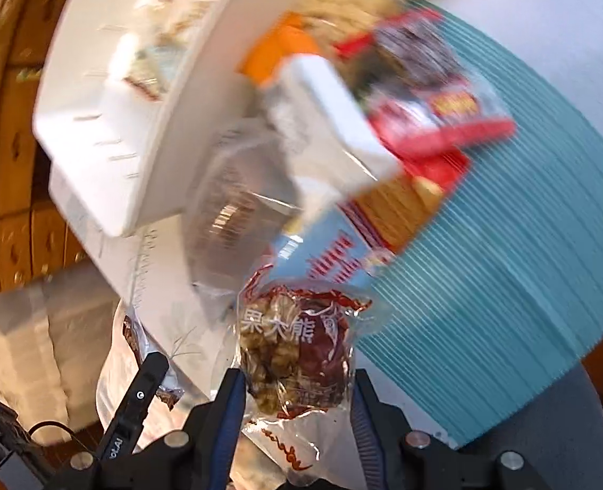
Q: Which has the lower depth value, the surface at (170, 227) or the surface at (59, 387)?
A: The surface at (170, 227).
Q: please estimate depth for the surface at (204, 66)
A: 0.147 m.
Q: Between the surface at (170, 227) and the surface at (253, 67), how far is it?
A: 0.198 m.
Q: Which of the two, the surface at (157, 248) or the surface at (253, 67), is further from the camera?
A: The surface at (157, 248).
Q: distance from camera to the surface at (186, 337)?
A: 0.343 m.
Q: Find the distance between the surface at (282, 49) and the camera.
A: 0.155 m.
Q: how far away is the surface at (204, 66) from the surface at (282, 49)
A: 0.042 m.
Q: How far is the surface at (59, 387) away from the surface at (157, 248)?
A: 1.668 m.
